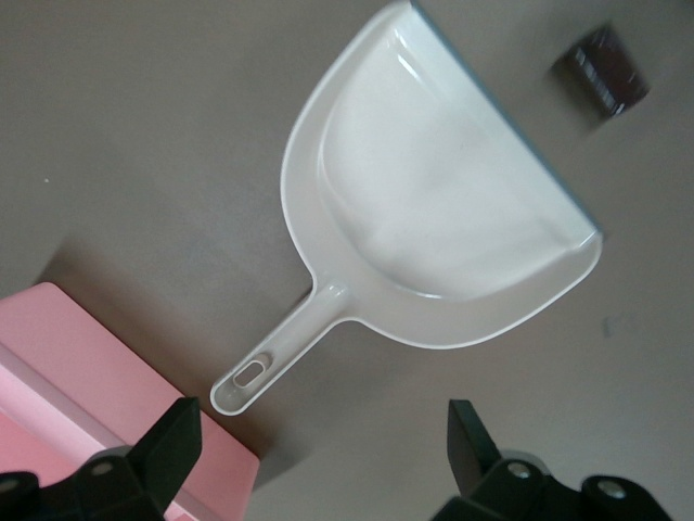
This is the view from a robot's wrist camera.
If the photo were rotated 360 degrees, which side would the handle near (240, 388) end up on, right or left? left
Which of the dark maroon capacitor near (599, 62) or the handle near (240, 388) would a wiper moving upward from the image's bottom border reach sooner? the handle
Nudge the handle near (240, 388) a little rightward in the picture: are the dark maroon capacitor near (599, 62) and the handle near (240, 388) then closer together or further apart? closer together
